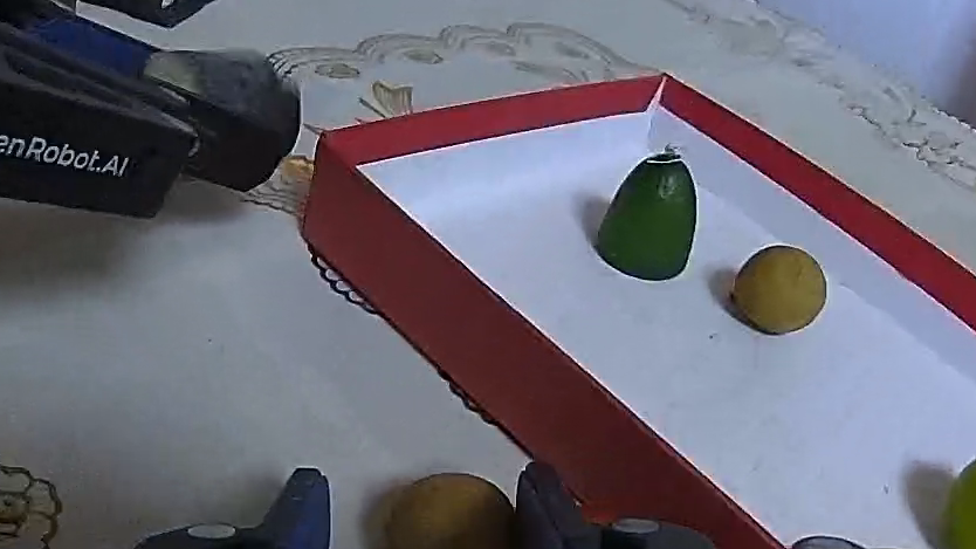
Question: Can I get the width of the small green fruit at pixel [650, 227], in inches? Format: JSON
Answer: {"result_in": 1.1}

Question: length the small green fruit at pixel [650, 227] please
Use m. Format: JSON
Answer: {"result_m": 0.042}

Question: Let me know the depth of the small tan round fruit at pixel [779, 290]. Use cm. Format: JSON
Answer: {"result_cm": 26.2}

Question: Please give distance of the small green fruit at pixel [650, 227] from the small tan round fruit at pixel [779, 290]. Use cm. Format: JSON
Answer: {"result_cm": 4.7}

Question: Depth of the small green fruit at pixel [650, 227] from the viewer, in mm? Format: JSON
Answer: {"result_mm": 273}

